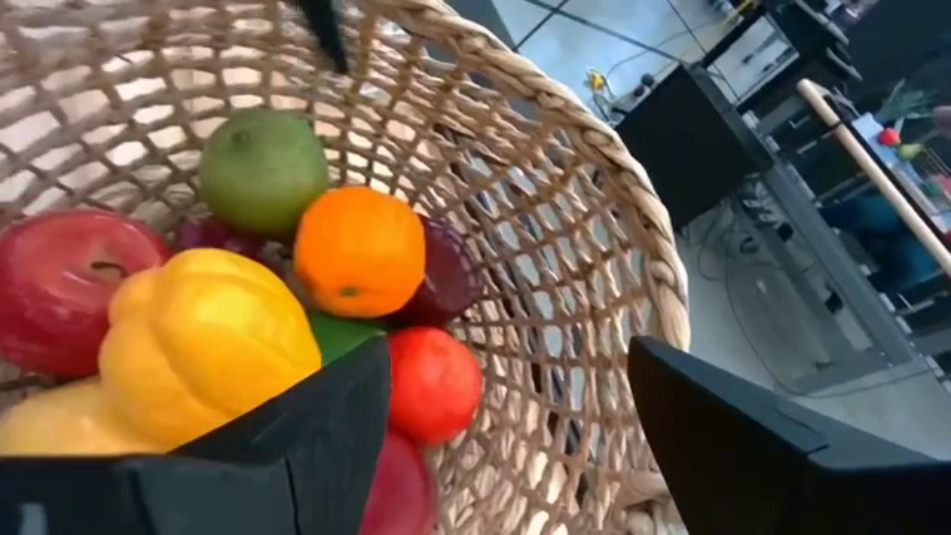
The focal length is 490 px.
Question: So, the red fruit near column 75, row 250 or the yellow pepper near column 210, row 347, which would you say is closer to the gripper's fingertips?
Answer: yellow pepper

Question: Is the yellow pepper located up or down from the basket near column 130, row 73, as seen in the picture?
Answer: down

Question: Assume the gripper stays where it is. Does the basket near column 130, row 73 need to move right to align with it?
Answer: yes

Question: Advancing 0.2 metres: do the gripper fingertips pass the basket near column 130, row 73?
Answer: yes

